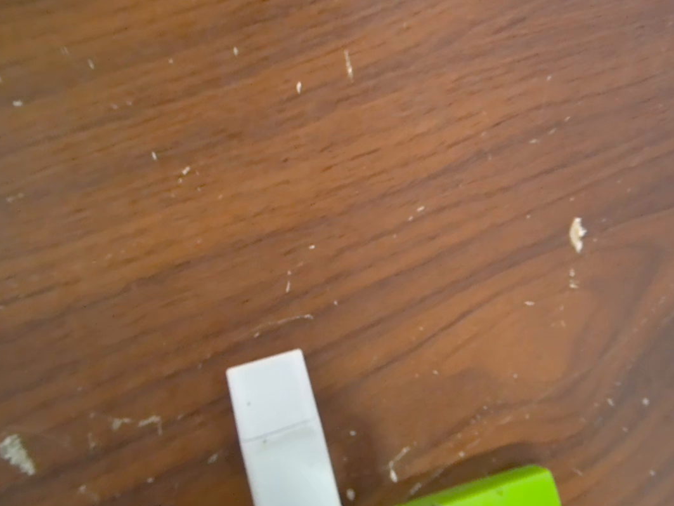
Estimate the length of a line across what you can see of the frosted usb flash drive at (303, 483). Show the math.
Real size ≈ 1.9 cm
Edge pixels: (252, 496), (334, 477)
Apparent size = √((334 − 252)² + (496 − 477)²) = 84 px
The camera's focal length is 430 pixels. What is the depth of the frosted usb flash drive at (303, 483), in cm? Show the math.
Distance = focal length × real size ÷ apparent size = 430 × 1.9 ÷ 84 = 9.7 cm
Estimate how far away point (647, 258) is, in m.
0.14
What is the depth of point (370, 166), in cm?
12.4
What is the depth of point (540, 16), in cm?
14.8
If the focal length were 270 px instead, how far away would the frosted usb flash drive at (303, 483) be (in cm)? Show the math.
Distance = focal length × real size ÷ apparent size = 270 × 1.9 ÷ 84 = 6.1 cm
